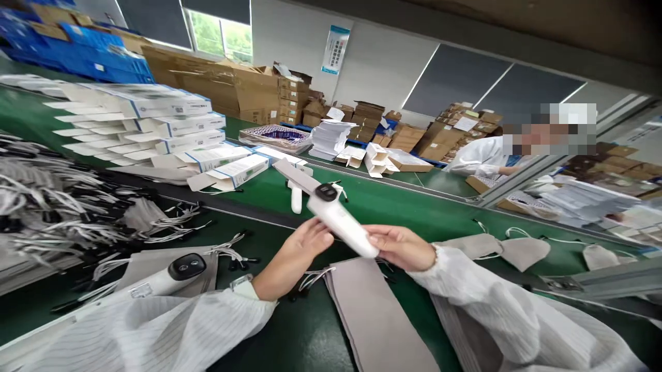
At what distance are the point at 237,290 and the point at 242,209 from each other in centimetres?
20.8

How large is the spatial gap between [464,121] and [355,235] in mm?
3396

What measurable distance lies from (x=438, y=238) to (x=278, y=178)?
0.505 m

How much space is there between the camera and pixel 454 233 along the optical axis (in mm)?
453

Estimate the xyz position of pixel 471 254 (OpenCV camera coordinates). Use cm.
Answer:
(29.0, 18.9, 34.3)

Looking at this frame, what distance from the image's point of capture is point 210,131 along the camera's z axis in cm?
46.4

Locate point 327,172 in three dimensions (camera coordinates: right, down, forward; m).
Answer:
(-0.029, -0.071, 0.567)

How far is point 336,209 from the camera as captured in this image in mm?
216

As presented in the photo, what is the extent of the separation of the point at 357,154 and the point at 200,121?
515 mm

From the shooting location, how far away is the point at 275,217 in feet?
1.087

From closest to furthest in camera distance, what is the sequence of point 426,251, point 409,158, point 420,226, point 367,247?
point 426,251, point 367,247, point 420,226, point 409,158

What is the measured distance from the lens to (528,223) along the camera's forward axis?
587 mm

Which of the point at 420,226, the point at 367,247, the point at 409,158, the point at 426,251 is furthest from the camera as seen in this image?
the point at 409,158

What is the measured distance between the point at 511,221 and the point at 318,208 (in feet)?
2.539

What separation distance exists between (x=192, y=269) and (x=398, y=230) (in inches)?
10.58

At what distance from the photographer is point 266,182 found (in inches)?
18.38

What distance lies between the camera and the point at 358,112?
285.6 cm

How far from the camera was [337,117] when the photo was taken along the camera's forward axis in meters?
2.678

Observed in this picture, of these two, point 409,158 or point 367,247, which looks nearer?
point 367,247

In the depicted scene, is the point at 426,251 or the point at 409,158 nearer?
the point at 426,251

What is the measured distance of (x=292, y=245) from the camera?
208 millimetres

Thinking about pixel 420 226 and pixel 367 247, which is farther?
pixel 420 226

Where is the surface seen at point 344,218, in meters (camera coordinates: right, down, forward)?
(0.012, 0.056, 0.218)
